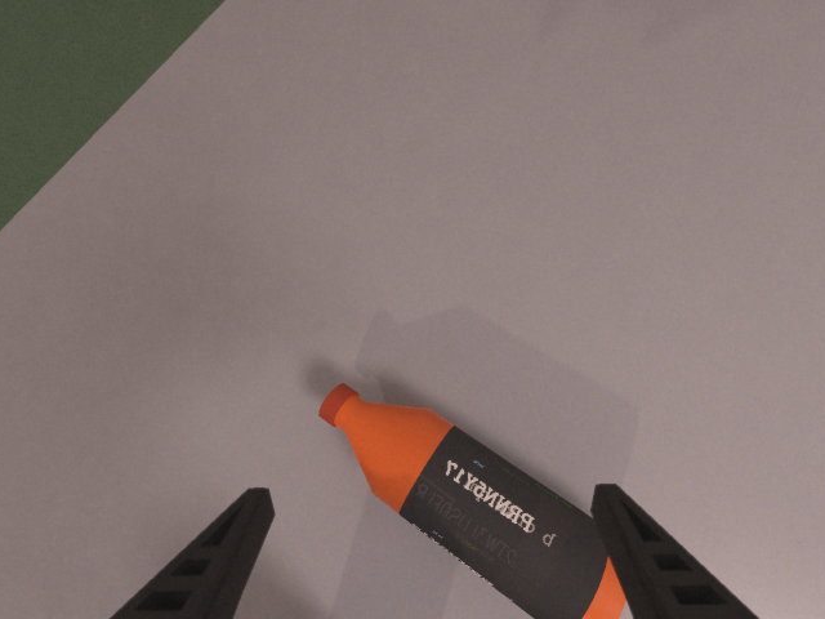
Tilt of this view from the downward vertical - 20°
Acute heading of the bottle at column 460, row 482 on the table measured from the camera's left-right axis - 34°
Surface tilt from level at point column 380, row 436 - 27°
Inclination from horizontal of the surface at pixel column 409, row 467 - 3°
